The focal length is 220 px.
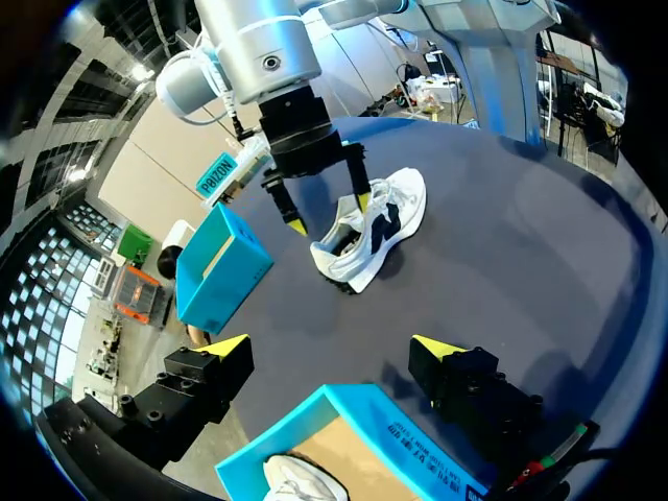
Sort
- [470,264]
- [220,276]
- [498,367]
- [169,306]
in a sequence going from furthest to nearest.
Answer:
[169,306]
[220,276]
[470,264]
[498,367]

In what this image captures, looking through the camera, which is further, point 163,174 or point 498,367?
point 163,174

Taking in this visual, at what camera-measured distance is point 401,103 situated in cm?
209.7

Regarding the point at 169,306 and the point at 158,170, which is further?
the point at 169,306

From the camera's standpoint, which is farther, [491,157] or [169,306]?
[169,306]

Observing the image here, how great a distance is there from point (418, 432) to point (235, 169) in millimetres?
1980

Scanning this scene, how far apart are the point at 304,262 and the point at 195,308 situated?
32.7 centimetres

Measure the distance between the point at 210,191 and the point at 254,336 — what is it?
1607 mm

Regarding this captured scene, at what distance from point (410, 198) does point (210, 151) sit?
2311 millimetres

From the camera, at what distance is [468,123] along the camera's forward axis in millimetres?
976

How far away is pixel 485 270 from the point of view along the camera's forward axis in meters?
0.298

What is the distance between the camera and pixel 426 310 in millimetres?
327

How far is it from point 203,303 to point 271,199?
18.24 inches

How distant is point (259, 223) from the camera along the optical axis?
0.758 meters

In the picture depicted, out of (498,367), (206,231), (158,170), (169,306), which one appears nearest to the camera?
(498,367)

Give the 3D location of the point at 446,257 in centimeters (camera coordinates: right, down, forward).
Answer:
(20.0, 0.3, 35.1)

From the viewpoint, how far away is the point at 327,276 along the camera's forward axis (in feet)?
1.247

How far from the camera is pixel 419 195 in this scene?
0.389 meters

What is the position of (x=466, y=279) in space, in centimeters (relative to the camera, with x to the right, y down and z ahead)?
(21.9, 3.8, 31.3)

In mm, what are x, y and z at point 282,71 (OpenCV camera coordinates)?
(-45, -167, 145)

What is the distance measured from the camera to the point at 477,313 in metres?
0.277

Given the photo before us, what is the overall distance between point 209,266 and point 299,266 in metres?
0.522

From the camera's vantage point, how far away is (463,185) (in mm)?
393
